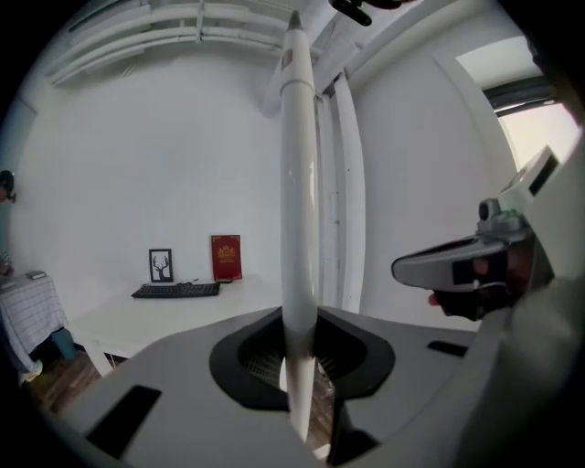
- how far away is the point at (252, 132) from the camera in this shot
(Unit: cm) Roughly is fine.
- The point at (252, 132) lies at roughly 83 cm from the camera.
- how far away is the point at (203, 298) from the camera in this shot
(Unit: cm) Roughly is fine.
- The point at (203, 298) lies at roughly 51 cm from the camera.
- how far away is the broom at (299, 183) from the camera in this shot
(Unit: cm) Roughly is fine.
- The broom at (299, 183) lies at roughly 7 cm from the camera.
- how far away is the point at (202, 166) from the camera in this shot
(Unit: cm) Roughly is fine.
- The point at (202, 166) lies at roughly 72 cm from the camera.
